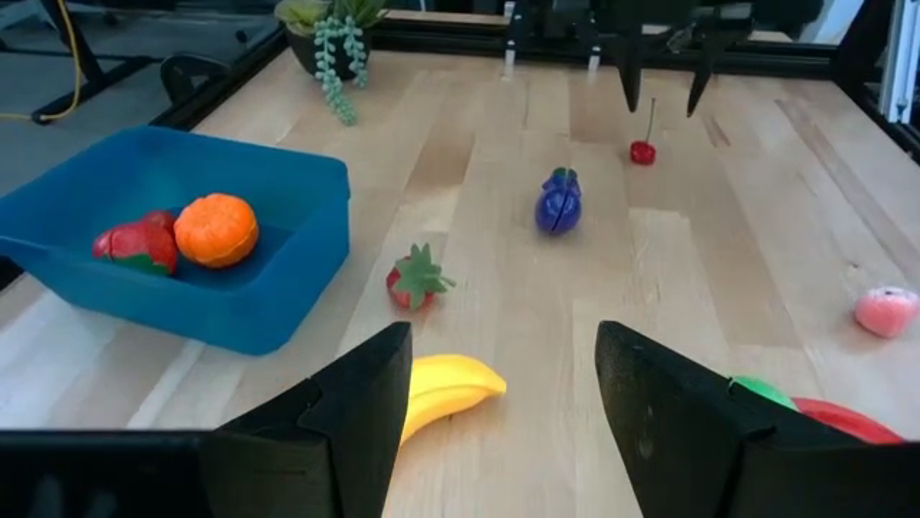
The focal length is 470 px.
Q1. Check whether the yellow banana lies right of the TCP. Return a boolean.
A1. false

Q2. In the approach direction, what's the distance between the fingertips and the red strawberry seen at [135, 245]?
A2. roughly 178 mm

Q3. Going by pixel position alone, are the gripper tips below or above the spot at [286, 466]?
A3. above

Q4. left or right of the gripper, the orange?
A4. left

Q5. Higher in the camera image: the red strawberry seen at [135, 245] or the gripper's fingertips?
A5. the red strawberry seen at [135, 245]

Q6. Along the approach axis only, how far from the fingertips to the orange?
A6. roughly 196 mm

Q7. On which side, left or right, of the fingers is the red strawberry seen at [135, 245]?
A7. left

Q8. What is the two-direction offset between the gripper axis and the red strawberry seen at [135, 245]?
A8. 217 mm to the left / 33 mm down

